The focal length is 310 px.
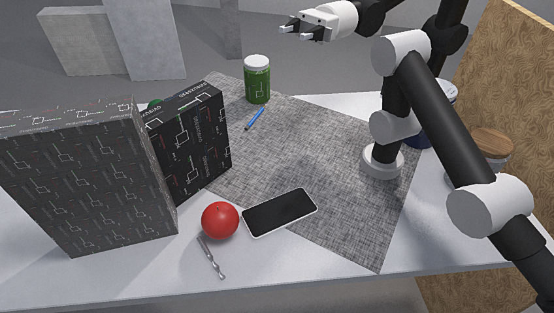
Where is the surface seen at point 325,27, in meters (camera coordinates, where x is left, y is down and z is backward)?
(-0.083, -0.220, -0.536)

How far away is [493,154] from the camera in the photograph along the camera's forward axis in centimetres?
58.0

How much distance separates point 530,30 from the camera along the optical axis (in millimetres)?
686

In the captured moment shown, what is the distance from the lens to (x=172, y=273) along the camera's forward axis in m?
0.547

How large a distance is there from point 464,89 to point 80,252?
102.1 centimetres

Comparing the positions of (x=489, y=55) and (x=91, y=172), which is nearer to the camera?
(x=91, y=172)

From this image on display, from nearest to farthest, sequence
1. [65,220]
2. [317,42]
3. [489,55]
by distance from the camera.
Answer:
1. [65,220]
2. [317,42]
3. [489,55]

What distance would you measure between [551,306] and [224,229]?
0.465m

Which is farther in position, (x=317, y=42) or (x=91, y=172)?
(x=317, y=42)

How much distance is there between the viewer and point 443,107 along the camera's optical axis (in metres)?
0.481

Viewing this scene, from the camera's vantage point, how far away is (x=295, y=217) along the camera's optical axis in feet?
2.030

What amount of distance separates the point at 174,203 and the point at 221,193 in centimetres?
9.7

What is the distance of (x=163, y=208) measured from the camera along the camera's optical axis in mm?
539

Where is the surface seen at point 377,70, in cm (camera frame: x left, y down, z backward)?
(-18.6, -16.1, -58.5)

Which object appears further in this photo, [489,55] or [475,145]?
[489,55]

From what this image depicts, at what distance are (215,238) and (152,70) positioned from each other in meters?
1.977

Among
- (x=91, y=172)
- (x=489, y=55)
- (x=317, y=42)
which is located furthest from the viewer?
(x=489, y=55)

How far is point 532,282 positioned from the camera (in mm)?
404

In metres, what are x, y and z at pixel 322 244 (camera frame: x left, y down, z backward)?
(-0.085, 0.164, -0.588)

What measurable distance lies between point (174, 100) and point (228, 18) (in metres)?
1.954

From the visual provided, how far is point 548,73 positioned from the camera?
25.61 inches

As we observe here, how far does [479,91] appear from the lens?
847mm

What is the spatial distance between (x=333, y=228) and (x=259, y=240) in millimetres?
145
